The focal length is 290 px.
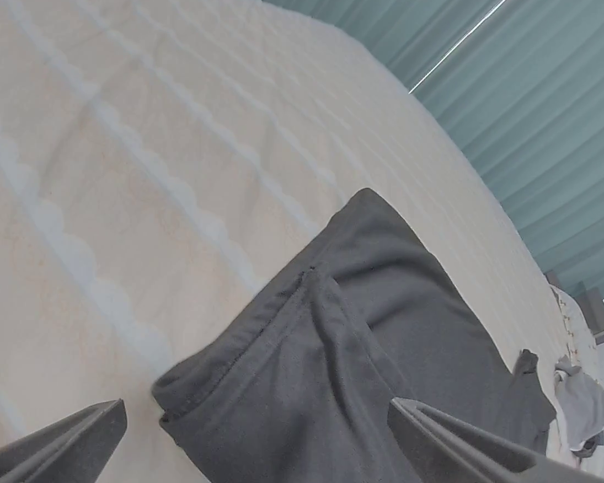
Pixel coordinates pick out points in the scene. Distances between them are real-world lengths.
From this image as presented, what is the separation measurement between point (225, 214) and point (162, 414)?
0.419 feet

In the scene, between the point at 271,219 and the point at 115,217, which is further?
the point at 271,219

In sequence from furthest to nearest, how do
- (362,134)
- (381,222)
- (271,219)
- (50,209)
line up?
(362,134)
(381,222)
(271,219)
(50,209)

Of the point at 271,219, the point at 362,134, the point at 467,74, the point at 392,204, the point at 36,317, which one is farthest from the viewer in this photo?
the point at 467,74

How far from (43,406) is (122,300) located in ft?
0.201

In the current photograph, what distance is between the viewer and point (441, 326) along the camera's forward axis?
0.280m

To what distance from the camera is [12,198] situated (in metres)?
0.104

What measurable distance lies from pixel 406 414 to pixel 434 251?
1.122 ft

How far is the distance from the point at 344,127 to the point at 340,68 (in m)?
0.324

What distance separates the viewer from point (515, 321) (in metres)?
0.520

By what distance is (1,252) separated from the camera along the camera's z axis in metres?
0.091

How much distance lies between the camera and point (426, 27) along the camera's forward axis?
125.1 cm

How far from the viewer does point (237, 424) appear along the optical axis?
12.1 cm

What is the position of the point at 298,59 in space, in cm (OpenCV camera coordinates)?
(0.3, -33.4, 48.6)

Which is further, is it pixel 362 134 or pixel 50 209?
pixel 362 134

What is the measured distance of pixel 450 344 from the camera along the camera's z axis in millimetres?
276

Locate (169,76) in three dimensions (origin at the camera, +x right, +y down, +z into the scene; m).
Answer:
(-0.118, -0.157, 0.230)

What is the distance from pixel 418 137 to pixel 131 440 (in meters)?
0.803

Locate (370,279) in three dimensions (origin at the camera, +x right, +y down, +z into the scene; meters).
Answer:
(0.058, 0.031, 0.242)

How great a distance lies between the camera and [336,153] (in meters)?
0.342

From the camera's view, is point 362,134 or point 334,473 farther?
point 362,134

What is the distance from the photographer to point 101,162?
0.147m

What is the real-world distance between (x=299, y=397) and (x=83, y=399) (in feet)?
0.365
